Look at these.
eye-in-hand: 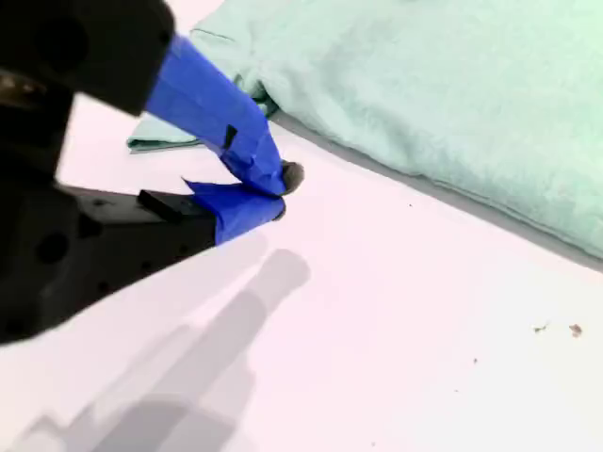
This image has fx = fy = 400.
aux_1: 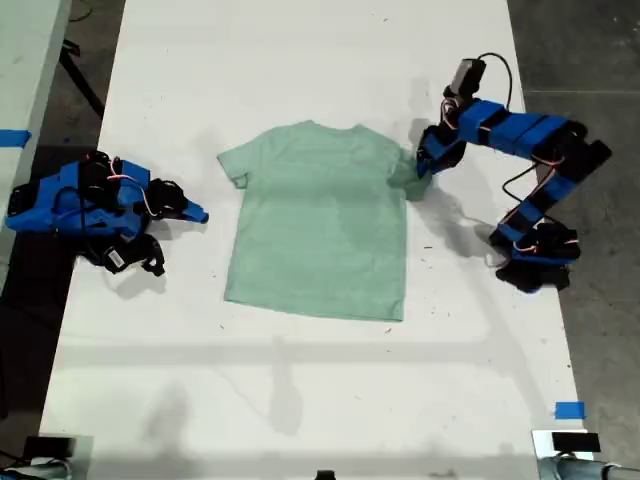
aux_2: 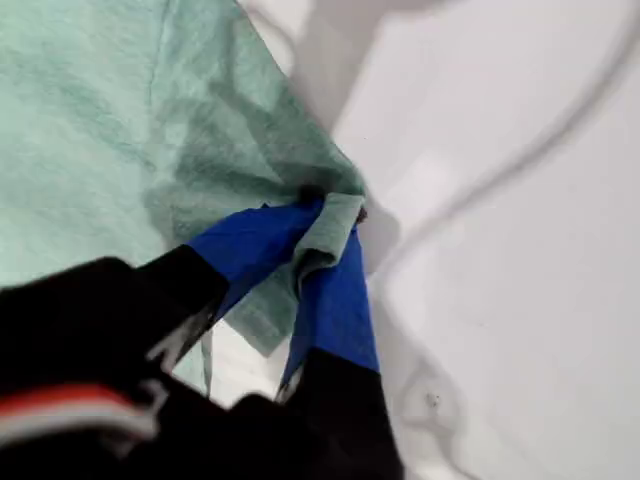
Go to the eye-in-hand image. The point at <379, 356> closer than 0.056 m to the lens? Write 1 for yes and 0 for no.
0

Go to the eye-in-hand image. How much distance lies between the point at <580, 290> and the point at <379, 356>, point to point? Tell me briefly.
Just about 0.055 m.

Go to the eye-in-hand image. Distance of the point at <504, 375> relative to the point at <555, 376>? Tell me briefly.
It comes to 0.011 m.

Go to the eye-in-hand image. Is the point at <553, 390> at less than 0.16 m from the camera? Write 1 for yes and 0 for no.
1

